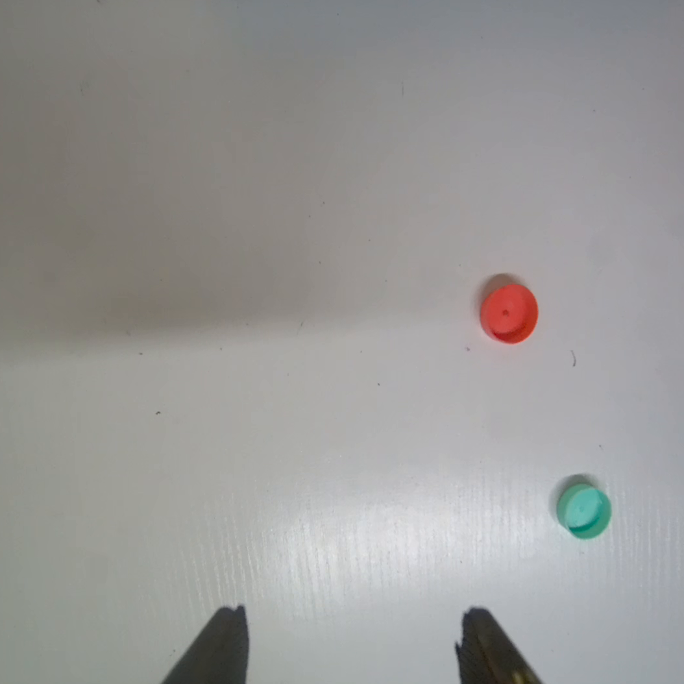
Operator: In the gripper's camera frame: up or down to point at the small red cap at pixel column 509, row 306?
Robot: Up
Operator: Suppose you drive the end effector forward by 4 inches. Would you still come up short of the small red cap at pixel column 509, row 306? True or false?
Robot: True
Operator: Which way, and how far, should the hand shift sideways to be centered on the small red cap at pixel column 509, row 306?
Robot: Right by 3.0 inches
